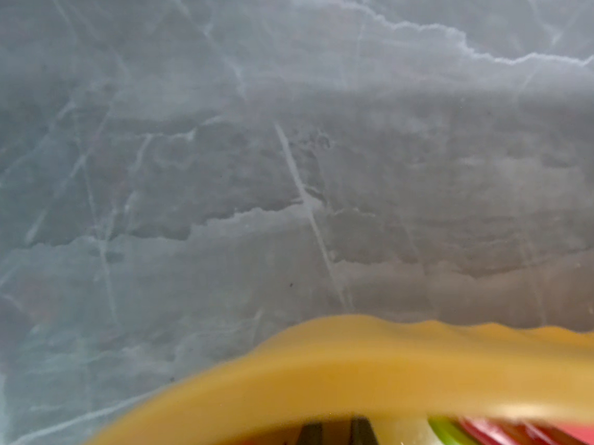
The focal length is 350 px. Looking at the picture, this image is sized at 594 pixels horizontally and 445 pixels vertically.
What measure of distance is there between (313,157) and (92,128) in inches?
2.39

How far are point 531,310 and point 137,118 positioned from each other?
121mm

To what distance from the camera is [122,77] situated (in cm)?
10.5

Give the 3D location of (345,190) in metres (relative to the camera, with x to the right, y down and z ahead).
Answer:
(0.014, -0.008, 0.098)

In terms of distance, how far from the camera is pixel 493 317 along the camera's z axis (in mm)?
93

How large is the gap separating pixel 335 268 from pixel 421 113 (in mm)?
47

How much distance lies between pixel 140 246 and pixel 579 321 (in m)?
0.126

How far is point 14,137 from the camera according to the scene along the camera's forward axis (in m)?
0.108

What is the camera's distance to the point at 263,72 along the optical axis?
101 mm

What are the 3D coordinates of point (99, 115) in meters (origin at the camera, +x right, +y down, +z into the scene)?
(-0.053, -0.027, 0.105)

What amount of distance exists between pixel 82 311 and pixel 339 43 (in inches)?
3.92

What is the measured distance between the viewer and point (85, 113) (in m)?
0.106

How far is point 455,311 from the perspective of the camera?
0.094m

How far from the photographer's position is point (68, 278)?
106mm

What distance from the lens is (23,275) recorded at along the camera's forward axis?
10.7 centimetres

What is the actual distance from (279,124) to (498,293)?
0.076 m

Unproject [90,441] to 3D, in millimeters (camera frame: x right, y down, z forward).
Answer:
(-56, 57, 103)

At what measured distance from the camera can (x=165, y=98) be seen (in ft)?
0.339
